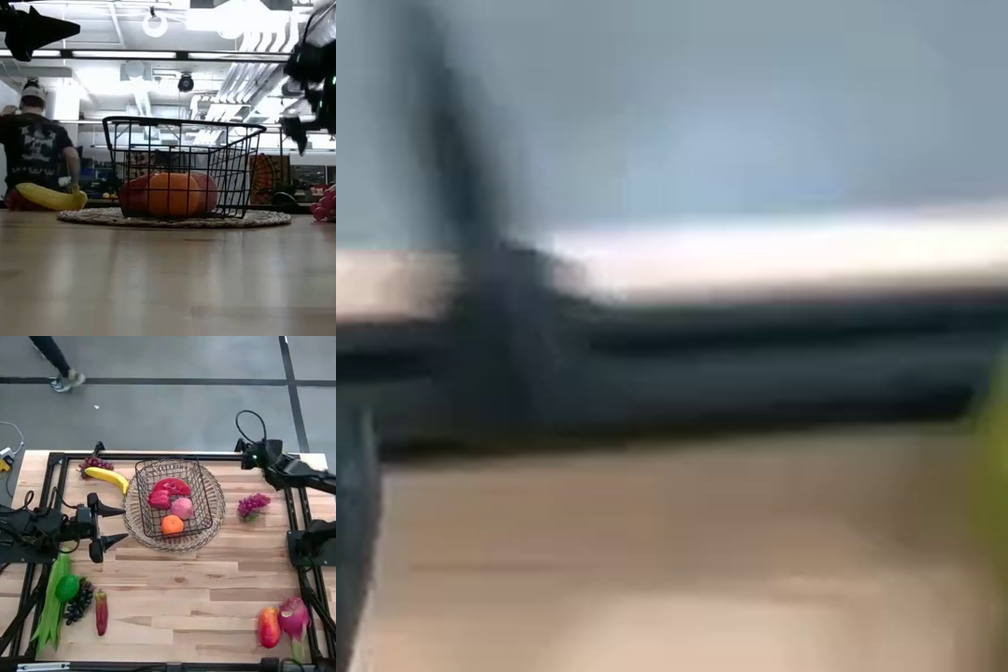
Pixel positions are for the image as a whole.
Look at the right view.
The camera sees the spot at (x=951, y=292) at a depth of 265 mm.
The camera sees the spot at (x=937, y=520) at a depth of 253 mm.
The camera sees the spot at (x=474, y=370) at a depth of 262 mm.
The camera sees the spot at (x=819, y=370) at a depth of 260 mm.
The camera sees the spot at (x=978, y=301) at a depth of 263 mm.
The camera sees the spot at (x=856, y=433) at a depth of 261 mm.
